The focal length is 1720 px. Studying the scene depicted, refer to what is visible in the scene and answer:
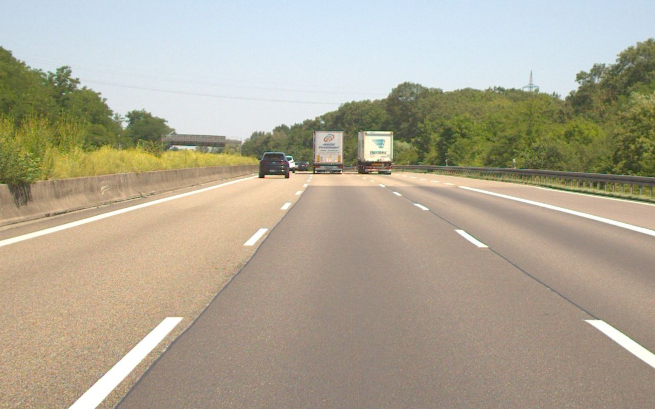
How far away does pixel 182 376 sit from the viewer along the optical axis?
11.4m

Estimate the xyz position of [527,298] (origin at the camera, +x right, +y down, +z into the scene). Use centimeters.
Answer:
(209, 97, 1787)

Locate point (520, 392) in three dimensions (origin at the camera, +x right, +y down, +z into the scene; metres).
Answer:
(1.24, 1.20, 11.00)

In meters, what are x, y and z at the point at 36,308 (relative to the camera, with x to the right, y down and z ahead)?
(-2.74, 0.97, 16.29)

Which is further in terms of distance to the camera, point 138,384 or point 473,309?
point 473,309

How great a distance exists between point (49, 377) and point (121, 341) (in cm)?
213

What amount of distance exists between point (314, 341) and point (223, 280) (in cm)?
591

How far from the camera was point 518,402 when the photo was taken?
1044cm

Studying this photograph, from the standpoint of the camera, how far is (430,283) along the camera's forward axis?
780 inches

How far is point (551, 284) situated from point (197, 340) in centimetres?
705

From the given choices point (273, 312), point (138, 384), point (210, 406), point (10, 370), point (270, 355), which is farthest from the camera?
point (273, 312)

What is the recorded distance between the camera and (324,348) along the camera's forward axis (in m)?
13.2

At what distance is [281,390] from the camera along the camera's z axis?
10.9m

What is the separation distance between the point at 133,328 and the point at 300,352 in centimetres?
213

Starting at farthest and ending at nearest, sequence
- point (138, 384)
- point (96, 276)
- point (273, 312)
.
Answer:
point (96, 276), point (273, 312), point (138, 384)

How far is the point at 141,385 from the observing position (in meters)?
11.1

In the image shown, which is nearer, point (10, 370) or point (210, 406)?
point (210, 406)

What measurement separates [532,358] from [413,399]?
2.26 m

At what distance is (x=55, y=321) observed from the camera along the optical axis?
15056mm

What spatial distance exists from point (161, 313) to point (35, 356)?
10.7 ft

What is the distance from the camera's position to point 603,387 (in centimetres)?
1113

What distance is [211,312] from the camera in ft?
52.2

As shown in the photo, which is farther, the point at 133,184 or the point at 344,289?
the point at 133,184
